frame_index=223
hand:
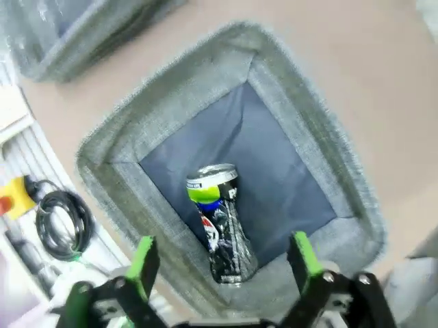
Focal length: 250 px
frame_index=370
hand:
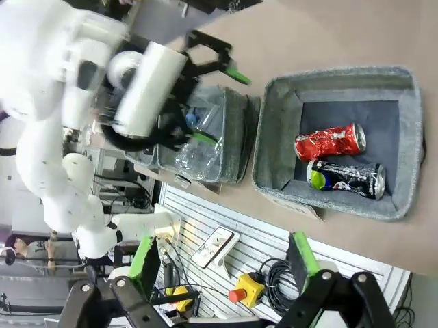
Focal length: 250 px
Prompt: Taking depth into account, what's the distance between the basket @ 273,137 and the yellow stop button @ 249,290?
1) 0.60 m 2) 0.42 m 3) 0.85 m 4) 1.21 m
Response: 2) 0.42 m

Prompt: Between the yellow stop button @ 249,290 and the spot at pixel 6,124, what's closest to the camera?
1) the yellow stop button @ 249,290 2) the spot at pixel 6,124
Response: 1) the yellow stop button @ 249,290

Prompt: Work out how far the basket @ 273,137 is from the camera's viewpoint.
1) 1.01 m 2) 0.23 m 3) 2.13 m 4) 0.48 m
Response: 4) 0.48 m

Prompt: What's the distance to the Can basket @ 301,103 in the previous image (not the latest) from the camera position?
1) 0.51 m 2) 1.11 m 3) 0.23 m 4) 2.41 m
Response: 3) 0.23 m

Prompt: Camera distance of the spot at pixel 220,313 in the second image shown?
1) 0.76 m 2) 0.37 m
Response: 1) 0.76 m

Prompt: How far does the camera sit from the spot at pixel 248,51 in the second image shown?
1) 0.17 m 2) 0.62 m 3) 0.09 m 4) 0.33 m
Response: 2) 0.62 m

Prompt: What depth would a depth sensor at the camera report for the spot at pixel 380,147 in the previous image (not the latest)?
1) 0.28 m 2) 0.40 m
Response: 1) 0.28 m

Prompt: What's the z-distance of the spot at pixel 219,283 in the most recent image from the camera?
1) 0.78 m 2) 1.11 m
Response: 1) 0.78 m

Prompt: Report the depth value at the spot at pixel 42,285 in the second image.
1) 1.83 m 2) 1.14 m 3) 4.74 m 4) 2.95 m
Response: 4) 2.95 m

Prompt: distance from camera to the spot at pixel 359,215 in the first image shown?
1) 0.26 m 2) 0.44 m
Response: 1) 0.26 m

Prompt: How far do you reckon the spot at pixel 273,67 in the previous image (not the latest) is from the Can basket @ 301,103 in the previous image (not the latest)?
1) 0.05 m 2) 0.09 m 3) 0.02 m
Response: 1) 0.05 m

